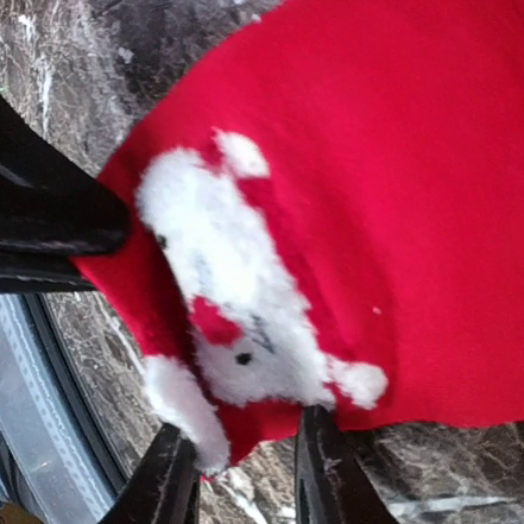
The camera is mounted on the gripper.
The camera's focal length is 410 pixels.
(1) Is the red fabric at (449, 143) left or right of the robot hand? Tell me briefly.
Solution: With the gripper as reference, the red fabric at (449, 143) sits to the right.
